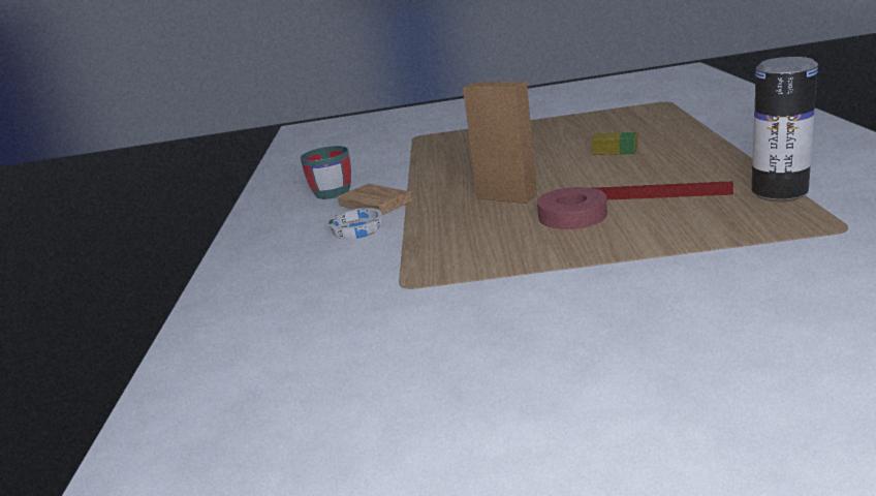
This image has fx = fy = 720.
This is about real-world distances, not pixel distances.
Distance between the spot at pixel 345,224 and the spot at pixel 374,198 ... 0.06 m
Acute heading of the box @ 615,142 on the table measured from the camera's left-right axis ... 21°
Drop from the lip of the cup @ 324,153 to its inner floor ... 0.05 m
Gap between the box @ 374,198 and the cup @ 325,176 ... 0.03 m
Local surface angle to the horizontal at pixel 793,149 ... 90°
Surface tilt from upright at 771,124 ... 0°
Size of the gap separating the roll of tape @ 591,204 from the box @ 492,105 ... 0.03 m
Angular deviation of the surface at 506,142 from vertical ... 0°
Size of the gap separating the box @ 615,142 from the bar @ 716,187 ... 0.15 m
